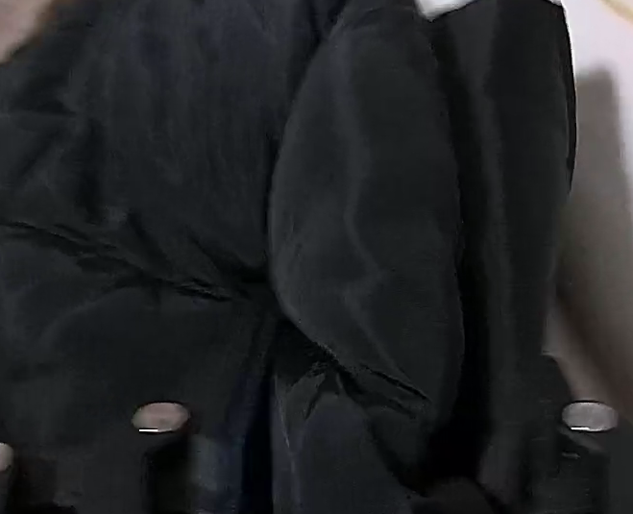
What's the distance to pixel (61, 37) from the camera position, in meters? A rough figure will do. Answer in JSON.
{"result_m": 0.16}
Find the depth of pixel (301, 256). In meters, please. A rough figure will do. Answer in JSON.
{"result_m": 0.10}
Estimate the distance that separates pixel (544, 232) and pixel (457, 24). In meters, please. A rough figure will do. Answer in JSON.
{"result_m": 0.05}
